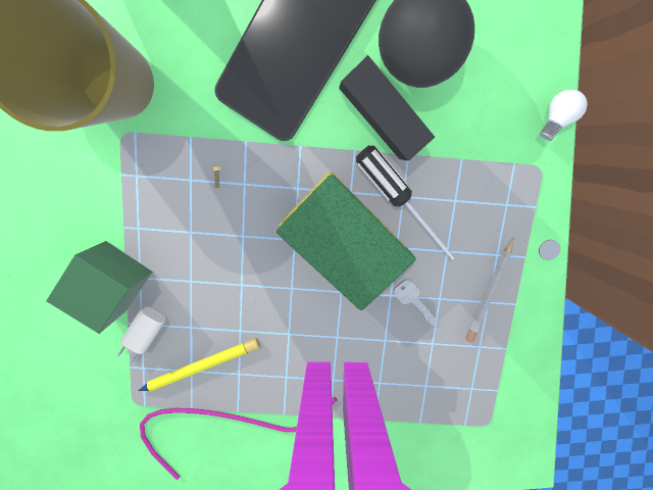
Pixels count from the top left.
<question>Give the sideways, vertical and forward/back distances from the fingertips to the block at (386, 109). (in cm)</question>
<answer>4.2 centimeters right / 9.8 centimeters up / 19.7 centimeters forward</answer>
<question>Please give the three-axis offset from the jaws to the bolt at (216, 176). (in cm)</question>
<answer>9.3 centimeters left / 4.8 centimeters up / 22.9 centimeters forward</answer>
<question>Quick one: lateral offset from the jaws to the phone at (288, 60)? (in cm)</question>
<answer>3.1 centimeters left</answer>
